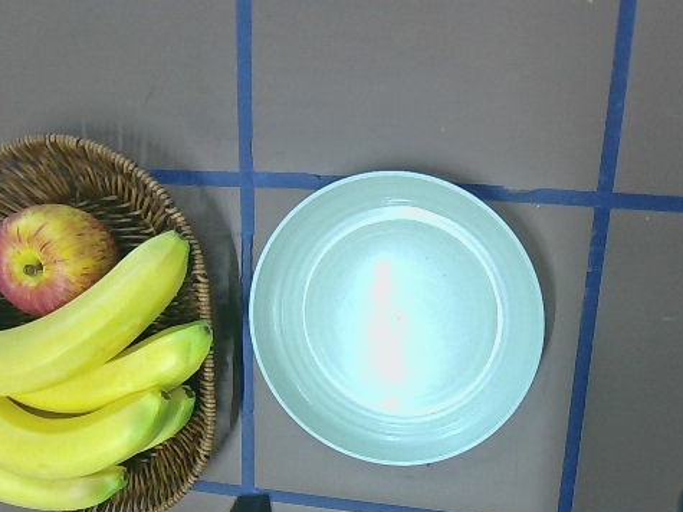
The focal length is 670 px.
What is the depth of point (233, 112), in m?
0.447
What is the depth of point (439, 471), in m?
0.488
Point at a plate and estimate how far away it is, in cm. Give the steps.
Position in the image: (396, 315)
Edges: (291, 212), (502, 423)
Size in the image = √((502 - 291)² + (423 - 212)²) = 298 px
Actual size ≈ 19.5 cm
Depth = focal length × actual size / size in the image = 670 × 19.5 / 298 = 43.8 cm
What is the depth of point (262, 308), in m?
0.454
